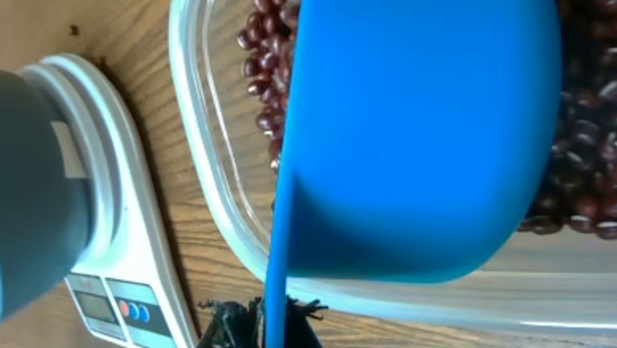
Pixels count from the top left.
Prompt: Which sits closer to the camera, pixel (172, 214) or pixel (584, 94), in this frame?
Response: Pixel (584, 94)

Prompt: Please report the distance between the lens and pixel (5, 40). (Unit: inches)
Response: 17in

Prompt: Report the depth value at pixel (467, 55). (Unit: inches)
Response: 4in

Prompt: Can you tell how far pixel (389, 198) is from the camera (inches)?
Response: 4in

